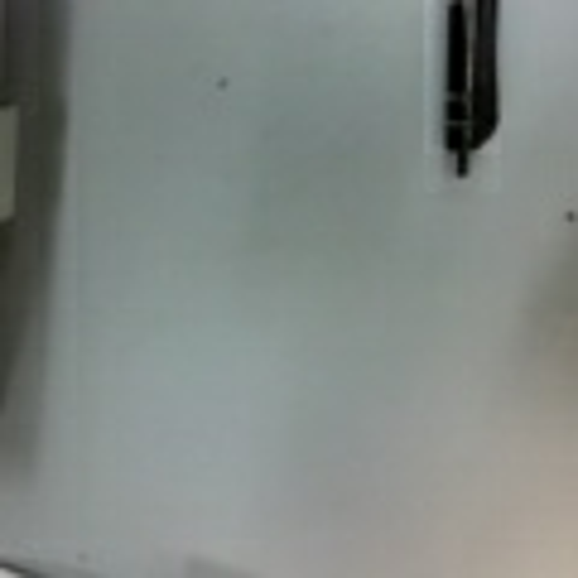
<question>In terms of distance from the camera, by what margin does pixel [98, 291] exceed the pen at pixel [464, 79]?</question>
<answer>4.8 cm</answer>
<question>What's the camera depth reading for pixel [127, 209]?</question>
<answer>26.1 cm</answer>
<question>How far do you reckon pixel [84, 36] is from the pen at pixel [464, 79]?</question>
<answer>12.3 cm</answer>
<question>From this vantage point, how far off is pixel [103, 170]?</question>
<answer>25.7 cm</answer>
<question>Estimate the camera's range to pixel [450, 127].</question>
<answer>23.3 cm</answer>
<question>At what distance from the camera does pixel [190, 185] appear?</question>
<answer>25.5 cm</answer>
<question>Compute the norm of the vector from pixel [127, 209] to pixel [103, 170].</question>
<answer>1.5 cm</answer>
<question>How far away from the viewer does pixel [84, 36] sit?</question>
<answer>24.1 cm</answer>
